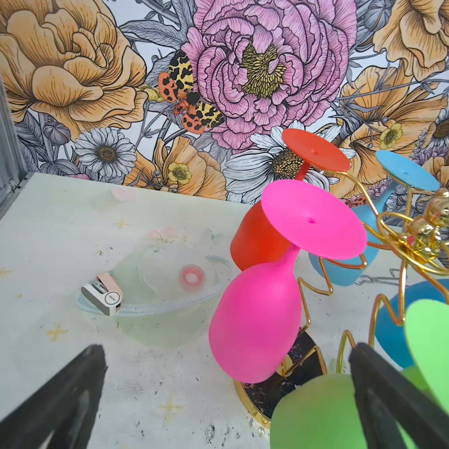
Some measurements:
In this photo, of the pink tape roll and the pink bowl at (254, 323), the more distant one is the pink tape roll.
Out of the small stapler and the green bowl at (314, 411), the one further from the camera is the small stapler.
